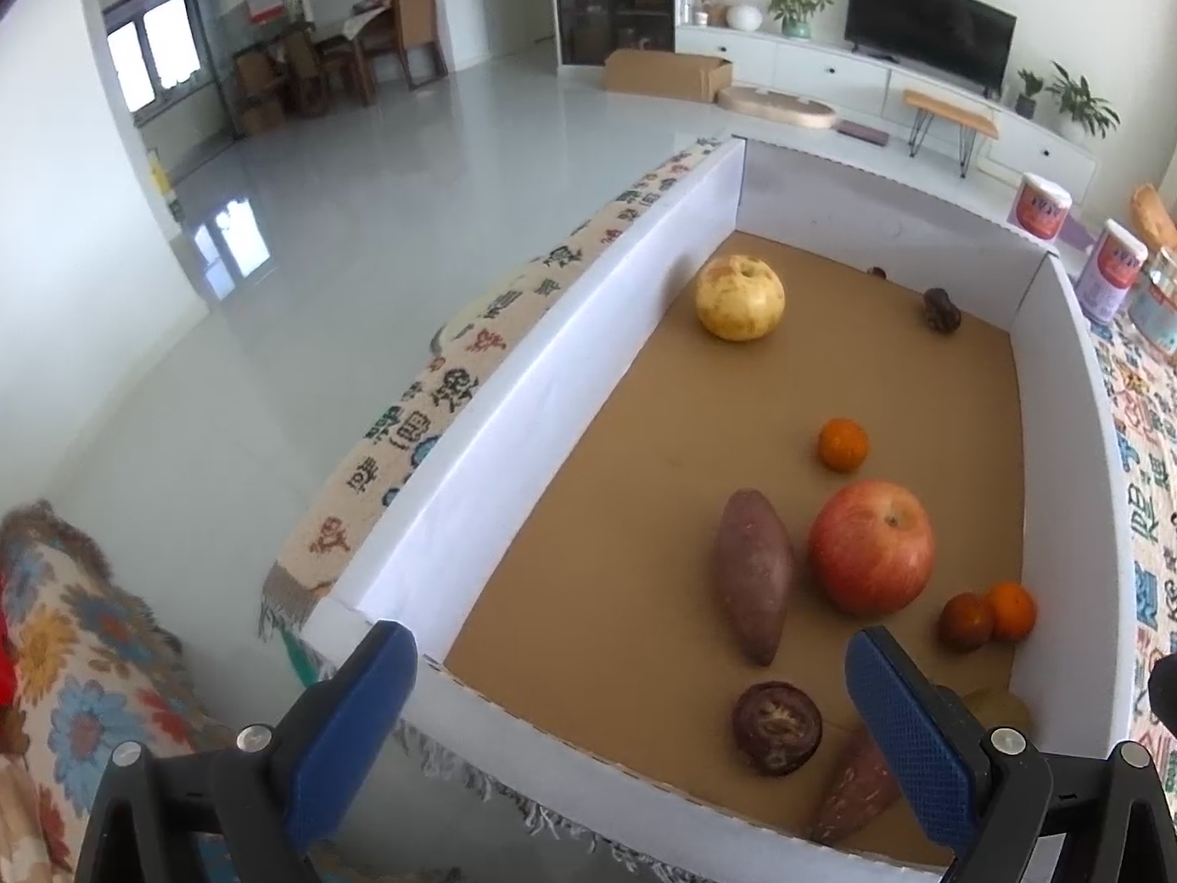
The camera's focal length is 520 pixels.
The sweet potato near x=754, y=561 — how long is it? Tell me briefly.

It's 0.084 m long.

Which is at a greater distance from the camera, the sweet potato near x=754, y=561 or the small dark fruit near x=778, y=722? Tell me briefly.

The more distant is the sweet potato.

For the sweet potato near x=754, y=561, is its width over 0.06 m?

No.

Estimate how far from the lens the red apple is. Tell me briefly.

Roughly 0.216 m.

